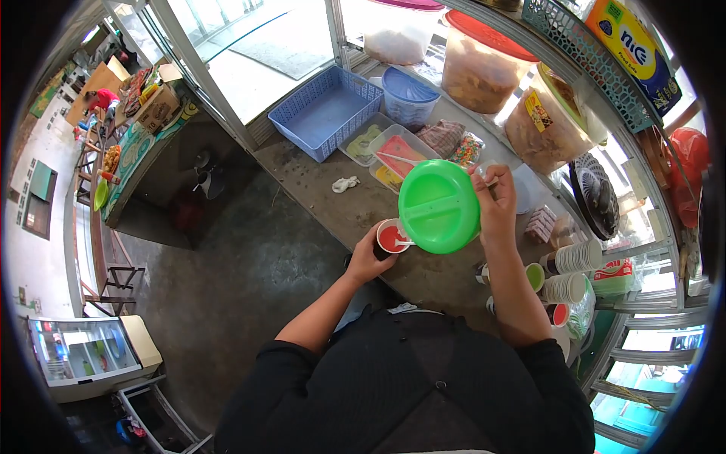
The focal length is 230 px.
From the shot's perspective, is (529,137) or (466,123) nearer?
(529,137)

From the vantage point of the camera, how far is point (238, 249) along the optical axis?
1.608 m

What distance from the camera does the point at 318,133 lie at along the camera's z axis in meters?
0.679

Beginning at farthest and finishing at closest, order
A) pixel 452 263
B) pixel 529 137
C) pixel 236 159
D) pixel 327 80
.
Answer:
1. pixel 236 159
2. pixel 327 80
3. pixel 452 263
4. pixel 529 137

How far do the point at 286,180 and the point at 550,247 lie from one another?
869 mm

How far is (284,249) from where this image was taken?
154.5cm

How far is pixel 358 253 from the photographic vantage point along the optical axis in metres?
0.518

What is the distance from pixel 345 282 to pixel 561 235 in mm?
702

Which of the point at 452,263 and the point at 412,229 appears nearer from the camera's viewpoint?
the point at 412,229

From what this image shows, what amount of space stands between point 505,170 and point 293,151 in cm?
57.4

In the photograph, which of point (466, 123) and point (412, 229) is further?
point (466, 123)

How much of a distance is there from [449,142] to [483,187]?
39.2 cm

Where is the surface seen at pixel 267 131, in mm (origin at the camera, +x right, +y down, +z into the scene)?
(-299, -287, 643)

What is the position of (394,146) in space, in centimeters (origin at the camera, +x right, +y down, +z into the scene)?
(8.4, -20.8, 59.6)

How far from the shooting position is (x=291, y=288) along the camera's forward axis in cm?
148.6

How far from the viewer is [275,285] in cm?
149.9

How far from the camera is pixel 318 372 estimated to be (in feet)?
1.002

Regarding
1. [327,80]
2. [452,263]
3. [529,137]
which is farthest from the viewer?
[327,80]

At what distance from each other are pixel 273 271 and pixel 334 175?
3.769 ft

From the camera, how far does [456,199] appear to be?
0.332m

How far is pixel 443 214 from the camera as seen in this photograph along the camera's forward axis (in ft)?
1.165

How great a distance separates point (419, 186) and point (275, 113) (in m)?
0.496

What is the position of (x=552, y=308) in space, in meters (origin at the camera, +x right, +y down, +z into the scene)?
(0.566, 0.253, 0.489)
